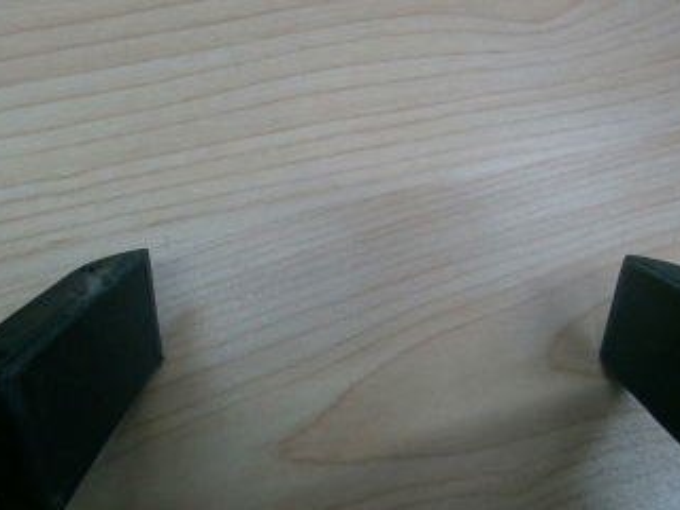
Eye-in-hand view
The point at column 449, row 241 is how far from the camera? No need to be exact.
About 11 cm.
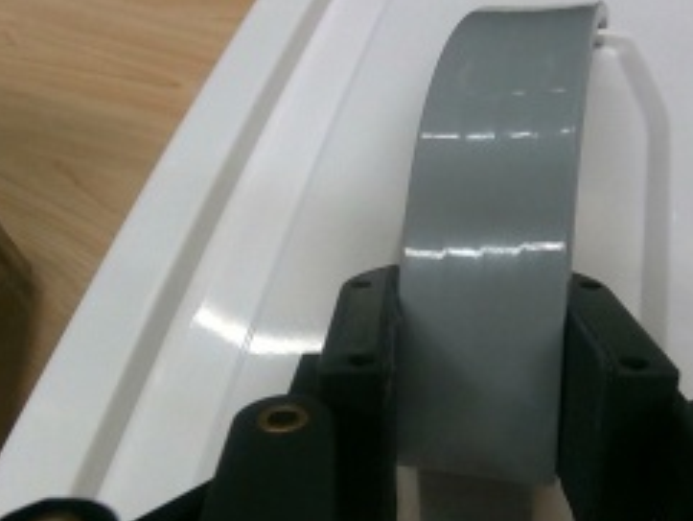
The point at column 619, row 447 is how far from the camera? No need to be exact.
About 7 cm.
